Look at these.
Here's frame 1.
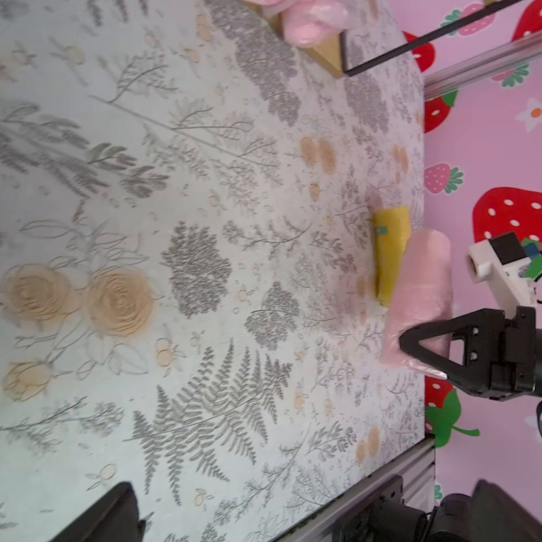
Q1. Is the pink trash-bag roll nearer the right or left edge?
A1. right

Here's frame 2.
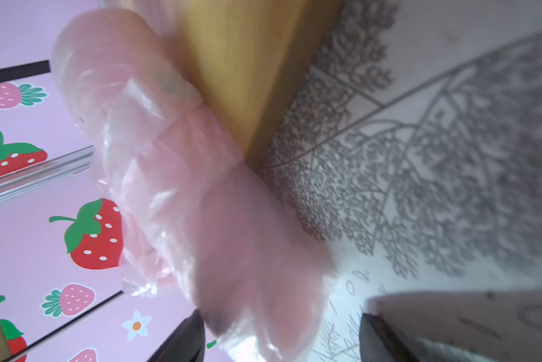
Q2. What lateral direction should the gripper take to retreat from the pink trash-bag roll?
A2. right

